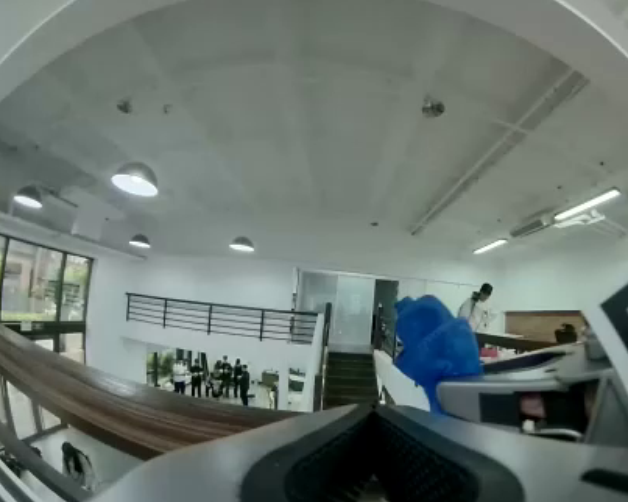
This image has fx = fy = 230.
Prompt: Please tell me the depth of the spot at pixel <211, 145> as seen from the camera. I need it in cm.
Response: Close to 402.5 centimetres.

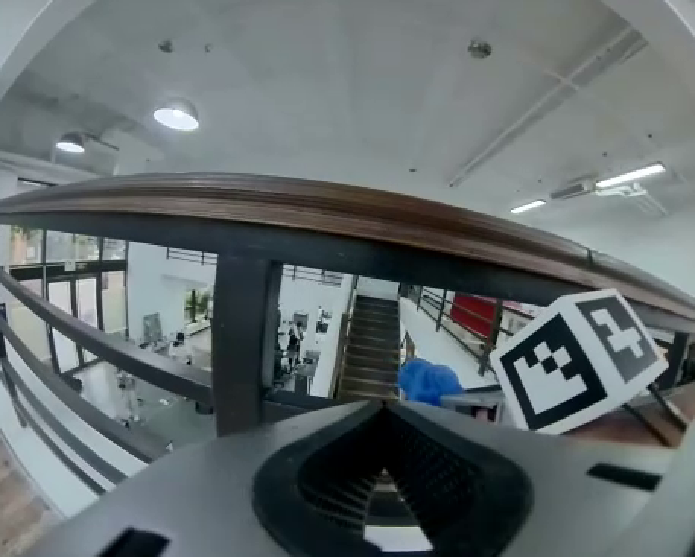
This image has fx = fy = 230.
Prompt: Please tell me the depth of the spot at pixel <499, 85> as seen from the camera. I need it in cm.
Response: Close to 215.6 centimetres.

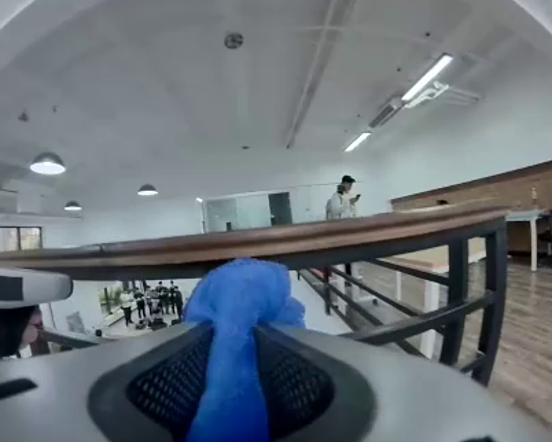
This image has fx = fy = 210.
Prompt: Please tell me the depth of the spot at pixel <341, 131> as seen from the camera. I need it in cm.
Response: Close to 571.5 centimetres.

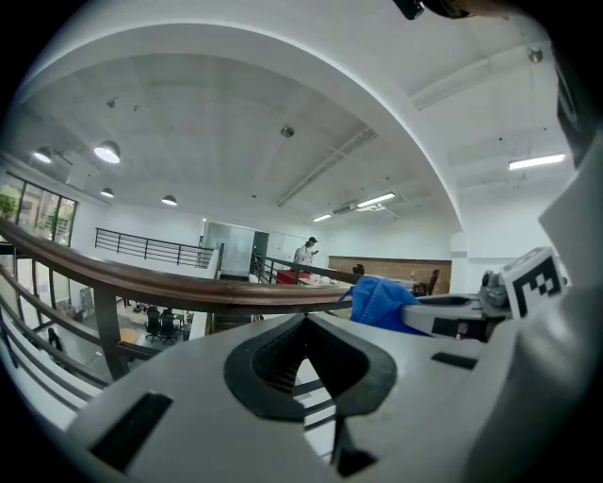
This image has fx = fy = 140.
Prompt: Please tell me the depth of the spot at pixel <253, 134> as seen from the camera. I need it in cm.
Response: Close to 267.8 centimetres.

